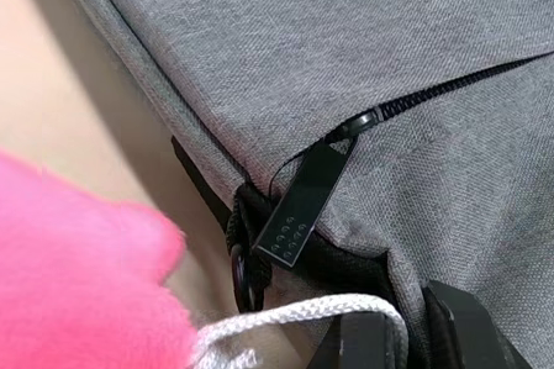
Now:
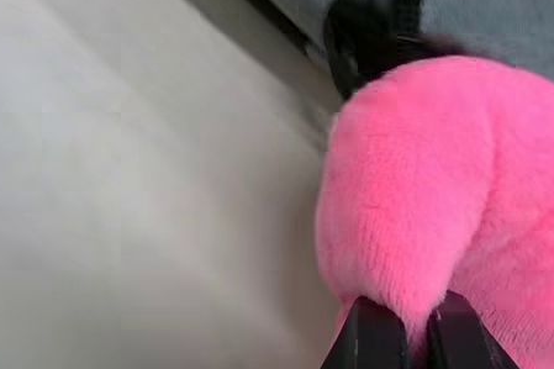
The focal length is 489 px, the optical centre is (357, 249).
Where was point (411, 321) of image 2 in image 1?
moved
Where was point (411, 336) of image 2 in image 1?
on the gripper
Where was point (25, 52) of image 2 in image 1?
out of view
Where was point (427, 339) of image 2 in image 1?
on the gripper
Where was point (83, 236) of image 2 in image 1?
out of view
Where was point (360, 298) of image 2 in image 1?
on the gripper
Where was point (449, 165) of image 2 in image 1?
out of view
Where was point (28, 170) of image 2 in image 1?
out of view
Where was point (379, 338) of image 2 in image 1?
on the gripper
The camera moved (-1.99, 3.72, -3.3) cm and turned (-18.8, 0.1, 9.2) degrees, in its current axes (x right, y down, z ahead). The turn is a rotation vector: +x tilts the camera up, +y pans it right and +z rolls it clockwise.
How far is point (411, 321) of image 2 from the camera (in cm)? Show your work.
Match in image 1: it moved, so can't triangulate
Depth ~ 7.8 cm
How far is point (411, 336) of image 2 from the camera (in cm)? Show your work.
Match in image 1: it moves with the camera, so can't triangulate
Depth ~ 7.8 cm
